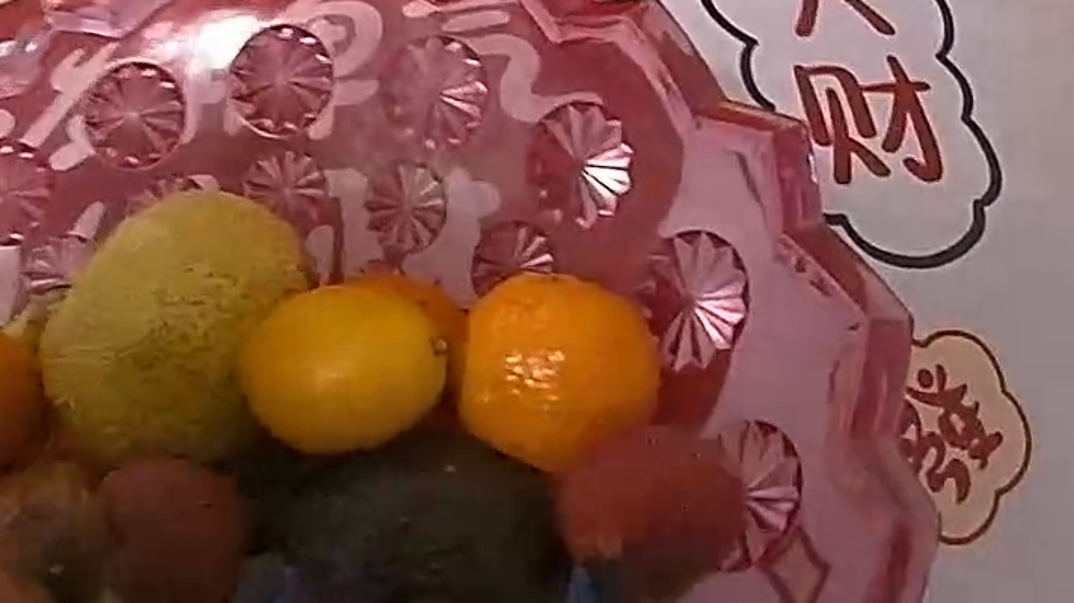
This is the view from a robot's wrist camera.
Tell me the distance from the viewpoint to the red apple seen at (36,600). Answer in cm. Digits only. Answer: 16.1
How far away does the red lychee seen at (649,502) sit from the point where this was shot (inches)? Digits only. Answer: 6.0
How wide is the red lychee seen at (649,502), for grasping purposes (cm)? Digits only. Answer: 3.1
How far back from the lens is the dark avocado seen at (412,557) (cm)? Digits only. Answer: 15.5
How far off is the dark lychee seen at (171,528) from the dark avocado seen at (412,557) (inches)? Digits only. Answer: 1.7
